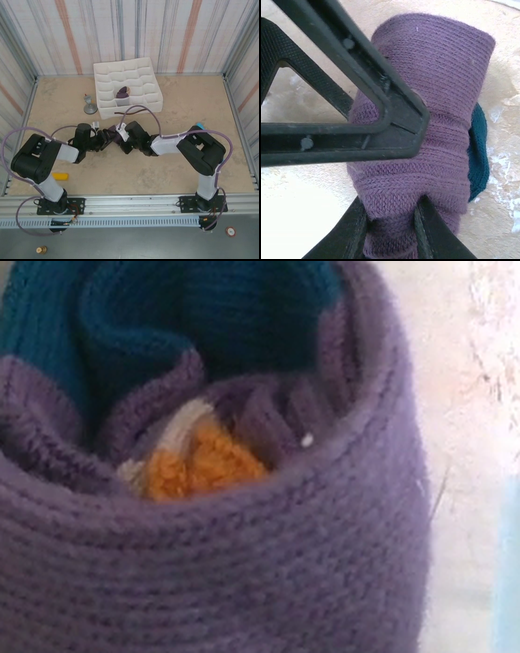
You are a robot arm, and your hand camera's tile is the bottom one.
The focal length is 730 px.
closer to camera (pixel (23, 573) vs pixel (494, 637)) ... Pixel (23, 573).
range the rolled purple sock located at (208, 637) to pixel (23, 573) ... 1.8 centimetres.
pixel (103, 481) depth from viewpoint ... 7.4 centimetres.
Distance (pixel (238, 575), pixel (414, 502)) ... 2.2 centimetres.
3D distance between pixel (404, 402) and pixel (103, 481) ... 3.1 centimetres.
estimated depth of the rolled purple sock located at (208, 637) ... 6.5 centimetres.
